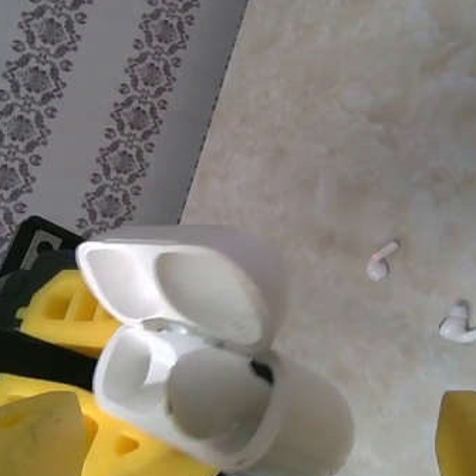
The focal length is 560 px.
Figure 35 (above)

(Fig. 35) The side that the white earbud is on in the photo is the right.
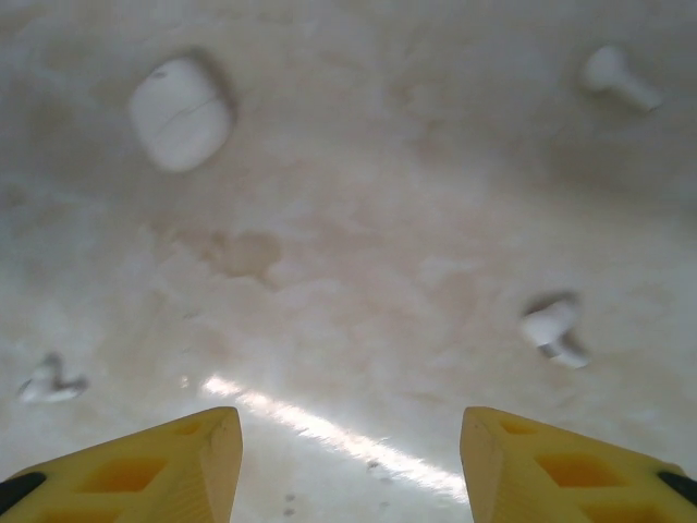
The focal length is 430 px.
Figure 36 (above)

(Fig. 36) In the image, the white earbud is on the right.
